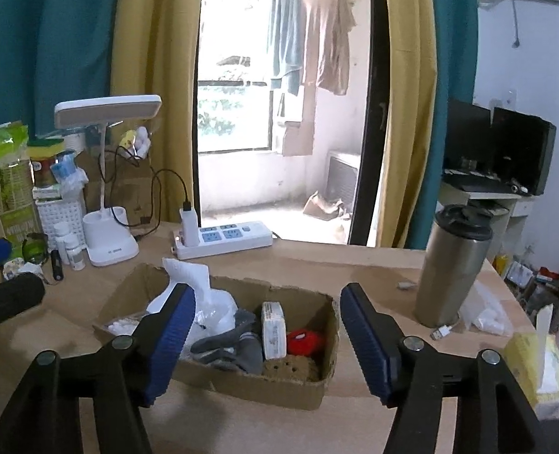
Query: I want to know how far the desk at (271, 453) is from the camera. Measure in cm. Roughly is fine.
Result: 20 cm
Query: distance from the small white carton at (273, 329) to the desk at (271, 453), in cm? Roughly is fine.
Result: 13 cm
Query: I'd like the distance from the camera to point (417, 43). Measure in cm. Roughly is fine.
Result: 74 cm
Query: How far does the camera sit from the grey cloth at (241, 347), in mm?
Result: 268 mm
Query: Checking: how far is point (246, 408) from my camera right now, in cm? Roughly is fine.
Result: 25 cm
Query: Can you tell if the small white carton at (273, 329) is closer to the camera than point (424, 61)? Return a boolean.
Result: true
